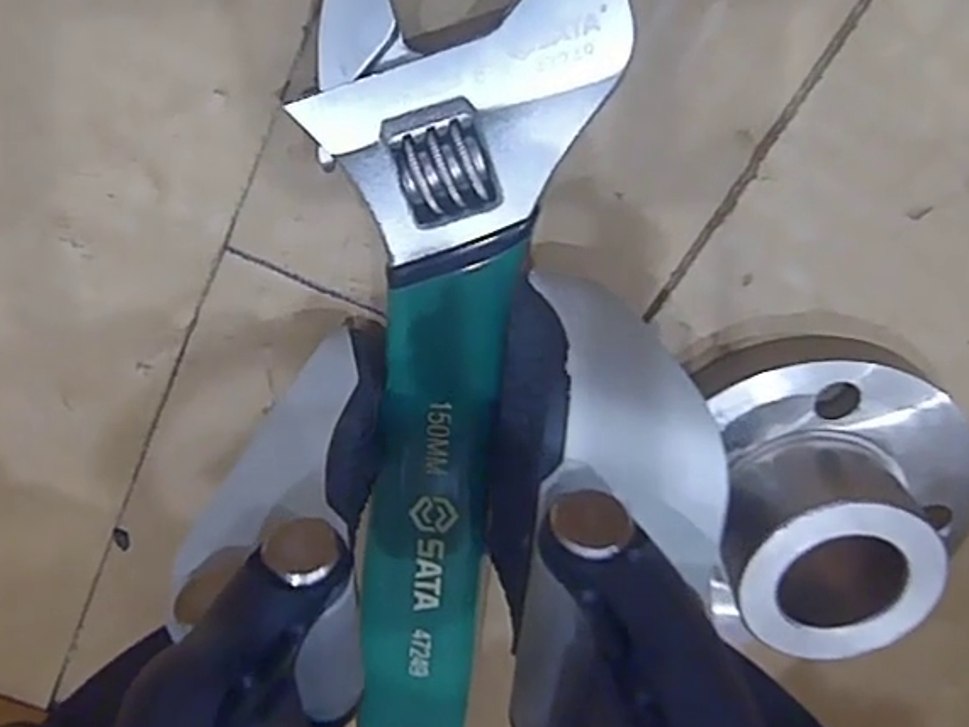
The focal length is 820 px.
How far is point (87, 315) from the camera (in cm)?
12.0
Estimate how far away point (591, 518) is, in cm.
8.8
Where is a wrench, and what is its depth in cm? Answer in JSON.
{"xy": [450, 141], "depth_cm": 10.6}
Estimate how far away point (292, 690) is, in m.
0.08
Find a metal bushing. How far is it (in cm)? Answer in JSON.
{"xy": [851, 459], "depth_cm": 12.3}
